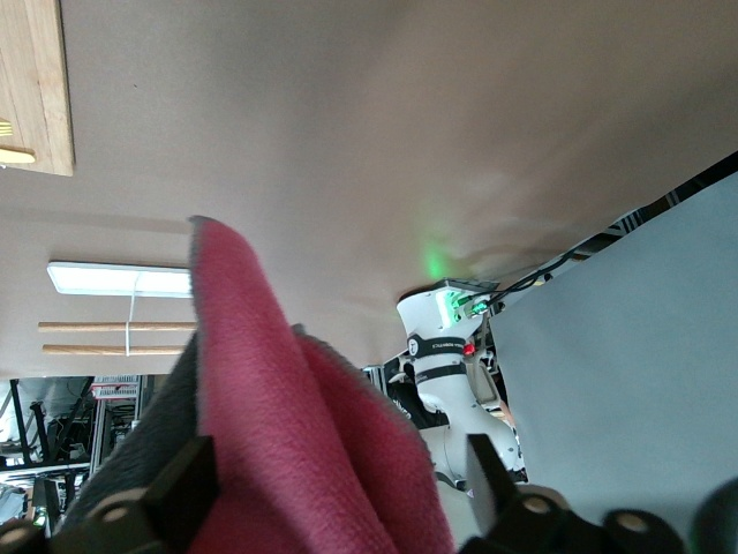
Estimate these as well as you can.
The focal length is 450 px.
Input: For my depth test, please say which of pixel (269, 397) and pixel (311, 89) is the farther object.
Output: Pixel (311, 89)
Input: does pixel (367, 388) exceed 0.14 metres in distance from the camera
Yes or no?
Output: Yes
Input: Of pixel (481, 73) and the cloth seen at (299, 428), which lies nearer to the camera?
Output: The cloth seen at (299, 428)
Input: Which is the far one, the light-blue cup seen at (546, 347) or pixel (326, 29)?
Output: Light-blue cup not found
